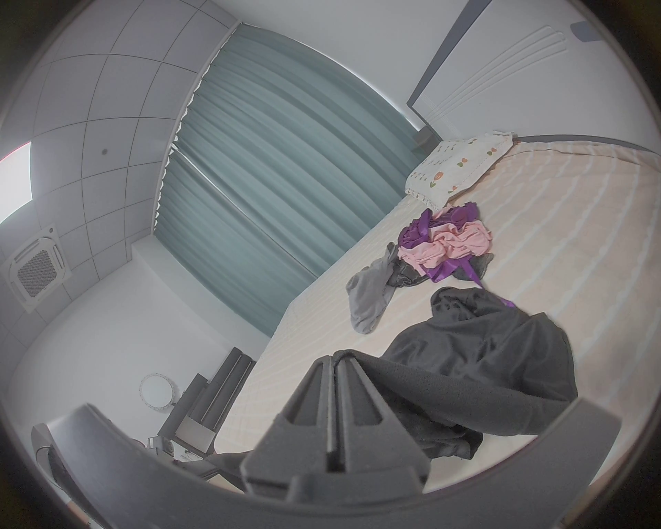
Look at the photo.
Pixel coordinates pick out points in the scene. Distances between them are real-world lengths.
distance the spot at (226, 241) to the spot at (410, 220) - 210.9 cm.
shallower of the spot at (292, 154) and the spot at (223, 328) - The spot at (292, 154).
depth at the spot at (445, 231) - 40.3 cm.
